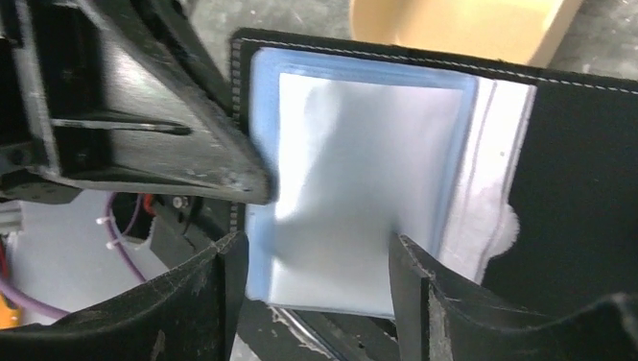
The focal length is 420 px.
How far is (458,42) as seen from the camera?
23.5cm

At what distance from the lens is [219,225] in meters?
0.365

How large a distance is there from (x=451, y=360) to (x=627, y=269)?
98 millimetres

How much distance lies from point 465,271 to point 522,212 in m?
0.029

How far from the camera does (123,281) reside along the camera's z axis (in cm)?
46.4

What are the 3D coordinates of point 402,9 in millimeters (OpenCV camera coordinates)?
(50, -103, 251)

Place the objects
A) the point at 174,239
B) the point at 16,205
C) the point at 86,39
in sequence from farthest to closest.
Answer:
the point at 16,205
the point at 174,239
the point at 86,39

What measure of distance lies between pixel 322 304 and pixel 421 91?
88mm

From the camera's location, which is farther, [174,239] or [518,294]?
[174,239]

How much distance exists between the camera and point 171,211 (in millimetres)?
393

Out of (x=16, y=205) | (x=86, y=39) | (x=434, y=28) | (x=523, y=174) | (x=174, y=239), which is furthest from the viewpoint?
(x=16, y=205)

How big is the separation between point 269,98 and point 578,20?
0.542 feet

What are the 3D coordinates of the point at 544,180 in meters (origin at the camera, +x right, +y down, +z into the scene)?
(0.069, 0.000, 0.125)

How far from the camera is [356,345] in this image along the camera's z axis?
285 millimetres

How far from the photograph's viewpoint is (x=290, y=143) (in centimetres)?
13.8

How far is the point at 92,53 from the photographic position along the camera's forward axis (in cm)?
14.9

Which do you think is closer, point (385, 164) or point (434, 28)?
point (385, 164)

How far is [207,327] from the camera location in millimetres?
103

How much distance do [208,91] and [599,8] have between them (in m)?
0.185

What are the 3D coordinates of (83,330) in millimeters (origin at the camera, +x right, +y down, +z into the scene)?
(-36, 23, 63)

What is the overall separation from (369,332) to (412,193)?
171 millimetres

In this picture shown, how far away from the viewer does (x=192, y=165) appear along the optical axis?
0.151m

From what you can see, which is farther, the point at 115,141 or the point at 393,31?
the point at 393,31
